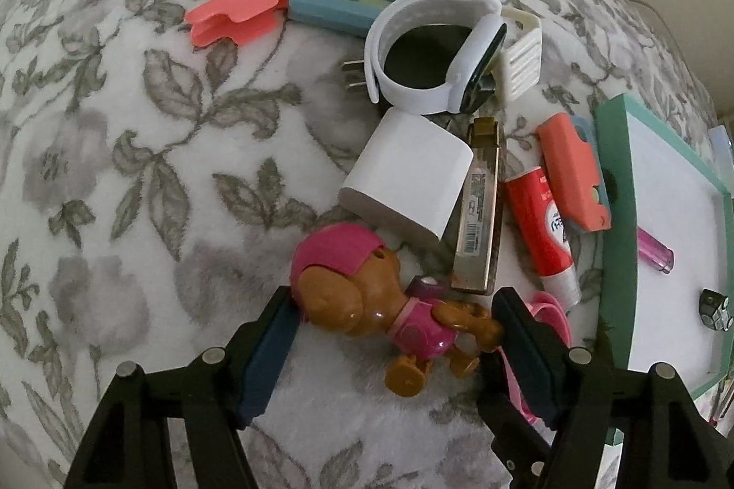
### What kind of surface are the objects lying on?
White fabric with a grey floral and leaf print

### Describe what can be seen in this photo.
A black gripper is positioned around a small brown and pink toy figure. Near it are a white smartwatch, a white rounded block-like object, a narrow metallic item with a barcode label, a red tube and a coral-coloured plastic item. On the right is a teal-edged tray with a white inside, holding a couple of small things.

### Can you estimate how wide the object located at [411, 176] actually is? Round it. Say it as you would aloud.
Four centimetres.

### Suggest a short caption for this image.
Robot gripper around a small toy figure

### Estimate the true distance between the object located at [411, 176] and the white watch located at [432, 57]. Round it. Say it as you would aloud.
Six centimetres.

